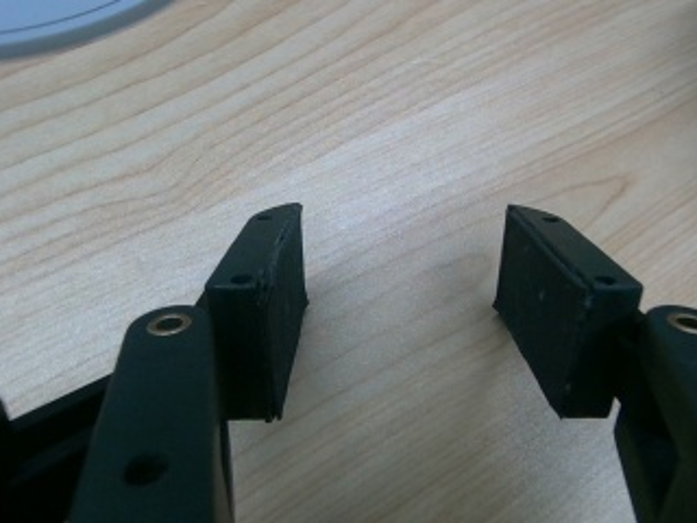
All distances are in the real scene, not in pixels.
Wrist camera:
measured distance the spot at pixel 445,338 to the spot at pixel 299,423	38 millimeters
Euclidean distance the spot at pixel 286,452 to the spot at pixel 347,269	44 millimeters
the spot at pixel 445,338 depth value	109 millimeters
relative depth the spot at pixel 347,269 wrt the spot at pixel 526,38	-40 millimeters
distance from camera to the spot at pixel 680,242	122 millimeters
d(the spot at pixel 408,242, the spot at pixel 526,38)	92 millimeters
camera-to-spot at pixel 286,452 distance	98 millimeters
